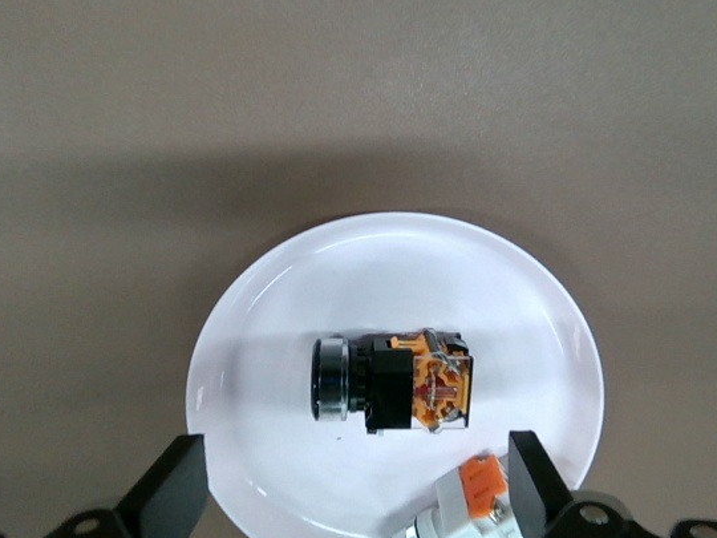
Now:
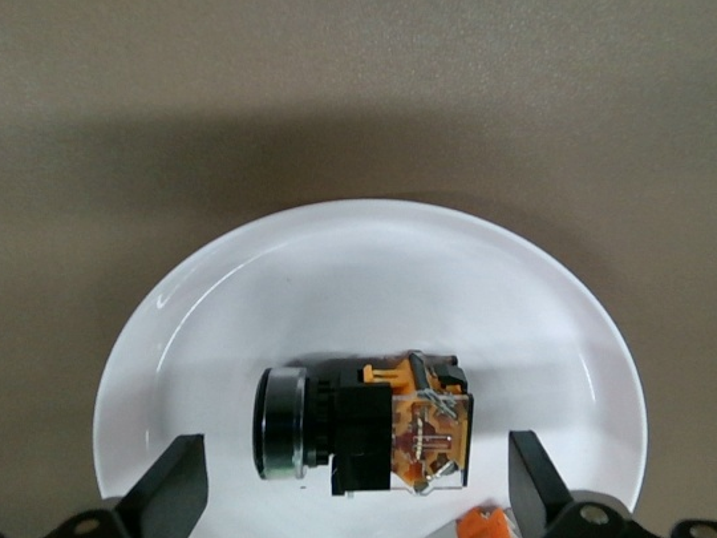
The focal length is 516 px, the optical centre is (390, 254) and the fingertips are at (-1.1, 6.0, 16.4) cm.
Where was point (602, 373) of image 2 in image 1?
[570, 345]
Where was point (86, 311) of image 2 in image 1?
[178, 298]
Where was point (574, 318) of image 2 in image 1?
[549, 303]
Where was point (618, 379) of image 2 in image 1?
[582, 351]
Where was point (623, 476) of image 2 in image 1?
[586, 422]
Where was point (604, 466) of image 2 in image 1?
[572, 414]
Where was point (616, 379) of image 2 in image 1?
[581, 351]
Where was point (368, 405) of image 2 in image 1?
[395, 364]
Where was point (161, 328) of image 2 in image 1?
[236, 311]
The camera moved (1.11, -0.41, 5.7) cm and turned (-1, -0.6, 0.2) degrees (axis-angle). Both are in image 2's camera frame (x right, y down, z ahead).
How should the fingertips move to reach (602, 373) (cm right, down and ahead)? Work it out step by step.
Same point in image 1: (570, 345)
Lens distortion: small
Corrected for the turn = (570, 345) rotated by (1, 0.6, -0.2) degrees = (576, 335)
Disparity in y = 335 - 373 = -38 px
Pixels from centre = 335 - 254 = 81 px
Depth = (focal length * move down - pixels from centre * move ahead) / disparity = (516 * (-0.41) - 81 * 5.7) / (-38) = (-211.56 - 461.7) / (-38) = -673.26 / (-38) = 17.7 cm
Right of the camera = (x - centre x) * depth / focal length = (602 - 390) * 17.7 / 516 = 7.3 cm
Down from the camera = (y - centre y) * depth / focal length = (373 - 254) * 17.7 / 516 = 4.1 cm
Offset = (right, down, depth) - fingertips = (7.3, 4.1, 17.7) - (-1.1, 6.0, 16.4) = (8.4, -1.9, 1.3) cm
Between the fingers? no
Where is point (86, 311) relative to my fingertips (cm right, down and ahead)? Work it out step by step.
Same point in image 1: (178, 298)
Lens distortion: small
Corrected for the turn = (178, 298) rotated by (1, 0.6, -0.2) degrees = (185, 290)
Disparity in x = 185 - 86 = 99 px
Pixels from centre = 185 - 390 = -205 px
Depth = (focal length * move right - pixels from centre * move ahead) / disparity = (516 * 1.11 - (-205) * 5.7) / 99 = (572.76 - (-1168.5)) / 99 = 1741.26 / 99 = 17.6 cm
Right of the camera = (x - centre x) * depth / focal length = (86 - 390) * 17.6 / 516 = -10.4 cm
Down from the camera = (y - centre y) * depth / focal length = (311 - 254) * 17.6 / 516 = 1.9 cm
Offset = (right, down, depth) - fingertips = (-10.4, 1.9, 17.6) - (-1.1, 6.0, 16.4) = (-9.3, -4.1, 1.2) cm
Between the fingers? no
